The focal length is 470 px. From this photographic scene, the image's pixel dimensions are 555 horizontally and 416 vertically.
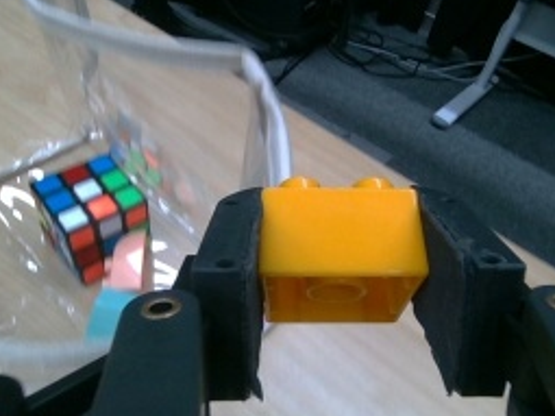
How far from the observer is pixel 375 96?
1746mm

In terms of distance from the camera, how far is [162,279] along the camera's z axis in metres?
0.348

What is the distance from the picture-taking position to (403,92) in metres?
1.792

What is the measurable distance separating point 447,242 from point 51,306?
30.7 centimetres

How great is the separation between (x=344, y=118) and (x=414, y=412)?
55.15 inches

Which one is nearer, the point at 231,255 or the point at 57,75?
the point at 231,255

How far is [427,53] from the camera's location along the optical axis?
2020mm

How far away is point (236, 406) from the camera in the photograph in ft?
0.970

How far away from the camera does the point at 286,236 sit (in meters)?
0.093

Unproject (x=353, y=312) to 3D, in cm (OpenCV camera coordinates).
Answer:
(1.7, 2.3, 10.6)

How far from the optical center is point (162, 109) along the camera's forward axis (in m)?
0.480

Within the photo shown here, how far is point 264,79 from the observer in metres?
0.173

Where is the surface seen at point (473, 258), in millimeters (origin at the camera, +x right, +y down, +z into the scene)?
(30, 8, 72)

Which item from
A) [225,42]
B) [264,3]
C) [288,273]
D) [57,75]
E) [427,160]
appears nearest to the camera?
[288,273]

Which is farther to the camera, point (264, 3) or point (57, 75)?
point (264, 3)

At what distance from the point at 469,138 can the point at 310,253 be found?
1.725 metres

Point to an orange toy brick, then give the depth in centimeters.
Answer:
[340,249], 9.1 centimeters

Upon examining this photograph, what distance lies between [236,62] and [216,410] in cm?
21.2
